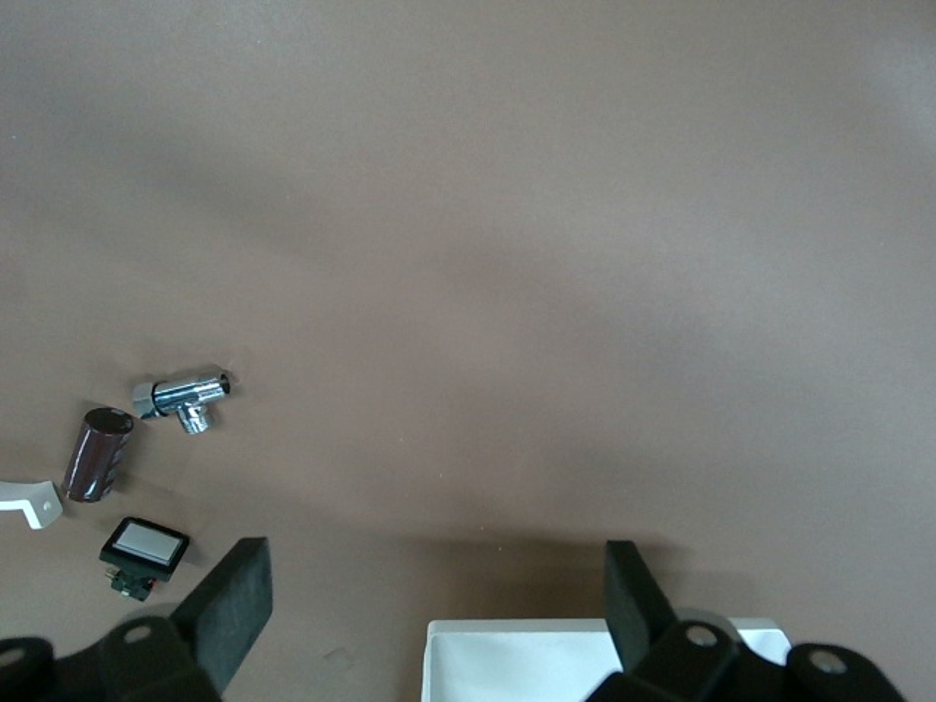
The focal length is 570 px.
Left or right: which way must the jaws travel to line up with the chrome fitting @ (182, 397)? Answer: Left
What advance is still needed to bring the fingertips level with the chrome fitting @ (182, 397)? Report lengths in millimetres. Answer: 210 millimetres
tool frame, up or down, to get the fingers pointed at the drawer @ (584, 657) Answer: Down
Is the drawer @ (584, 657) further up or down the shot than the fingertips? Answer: Down
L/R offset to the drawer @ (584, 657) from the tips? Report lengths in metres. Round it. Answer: 0.09 metres to the right
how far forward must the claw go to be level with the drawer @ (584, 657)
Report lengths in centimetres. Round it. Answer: 21 centimetres
